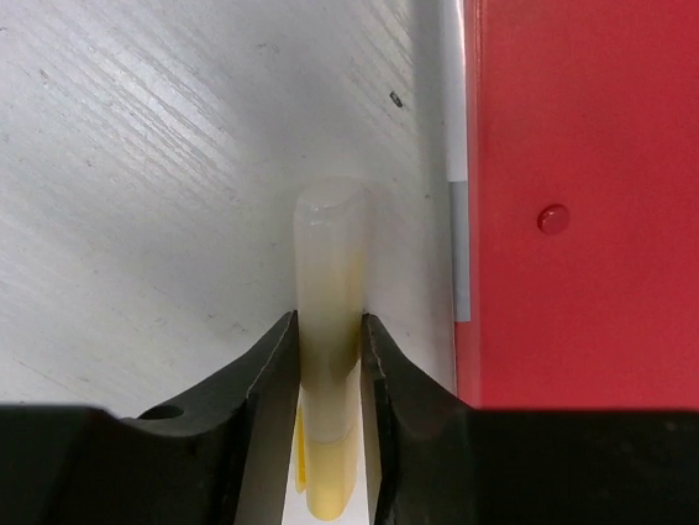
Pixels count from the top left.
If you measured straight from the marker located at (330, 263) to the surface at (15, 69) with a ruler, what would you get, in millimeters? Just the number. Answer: 84
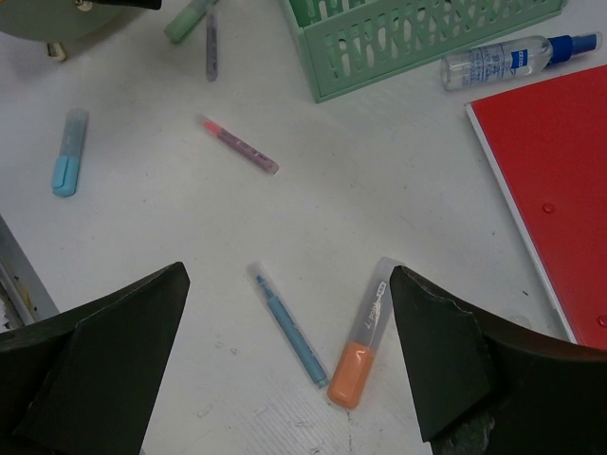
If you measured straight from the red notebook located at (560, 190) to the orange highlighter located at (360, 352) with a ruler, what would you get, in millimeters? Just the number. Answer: 198
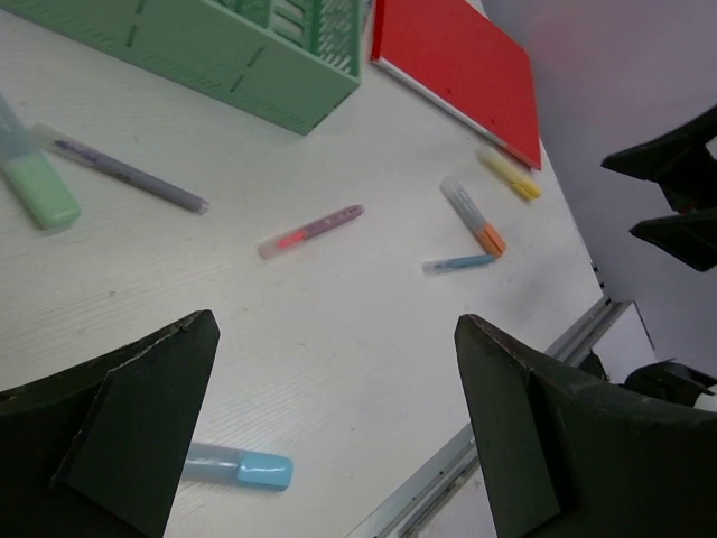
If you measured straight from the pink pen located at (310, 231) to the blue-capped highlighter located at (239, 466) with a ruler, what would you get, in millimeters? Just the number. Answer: 197
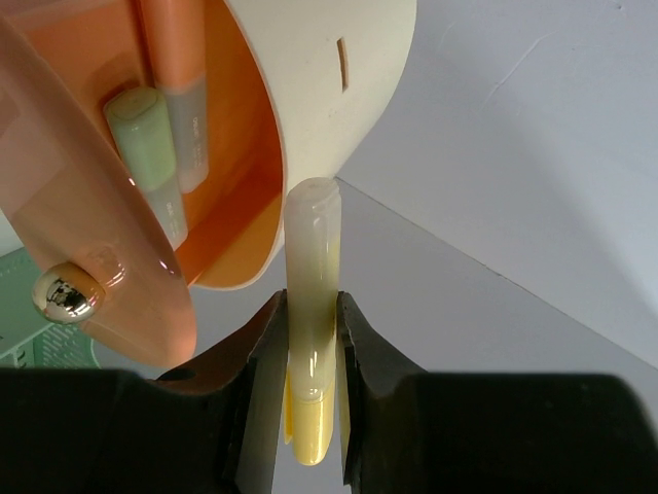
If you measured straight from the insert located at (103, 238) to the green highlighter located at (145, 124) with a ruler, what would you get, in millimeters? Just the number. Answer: 54
